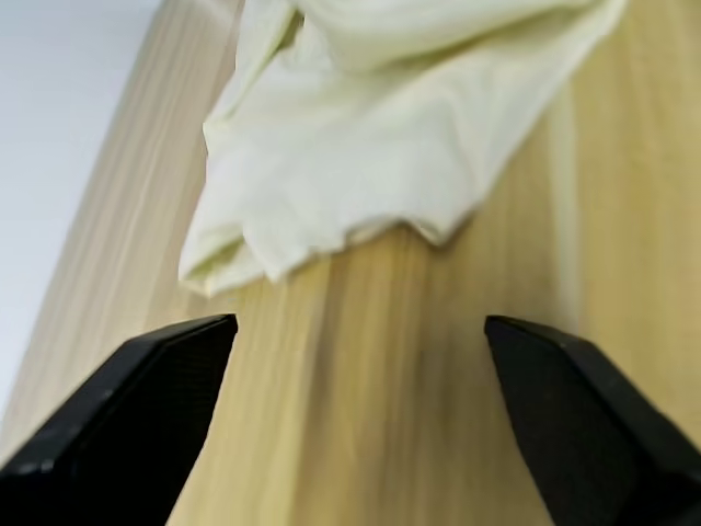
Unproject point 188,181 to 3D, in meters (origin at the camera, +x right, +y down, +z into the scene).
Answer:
(-0.136, -0.086, 0.270)

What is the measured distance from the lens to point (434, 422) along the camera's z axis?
101mm

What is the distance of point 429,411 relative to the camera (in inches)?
4.07

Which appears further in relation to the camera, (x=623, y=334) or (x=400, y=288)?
(x=400, y=288)

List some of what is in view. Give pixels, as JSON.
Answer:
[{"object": "shirt", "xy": [362, 144]}]

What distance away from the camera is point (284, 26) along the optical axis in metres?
0.220

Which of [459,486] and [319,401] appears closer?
[459,486]

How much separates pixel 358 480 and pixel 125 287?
0.945ft

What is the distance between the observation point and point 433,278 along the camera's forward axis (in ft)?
0.374

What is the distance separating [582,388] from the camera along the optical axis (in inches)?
2.26

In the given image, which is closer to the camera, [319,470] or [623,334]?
[623,334]

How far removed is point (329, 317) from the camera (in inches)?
5.51

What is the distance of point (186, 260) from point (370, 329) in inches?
6.11

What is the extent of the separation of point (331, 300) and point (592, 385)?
9.9 cm

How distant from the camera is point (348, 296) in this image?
0.136 meters

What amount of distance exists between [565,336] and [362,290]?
7.6 centimetres

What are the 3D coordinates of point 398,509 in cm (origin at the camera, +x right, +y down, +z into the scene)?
(1.3, 6.8, 10.2)

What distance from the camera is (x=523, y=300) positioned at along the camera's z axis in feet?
0.314
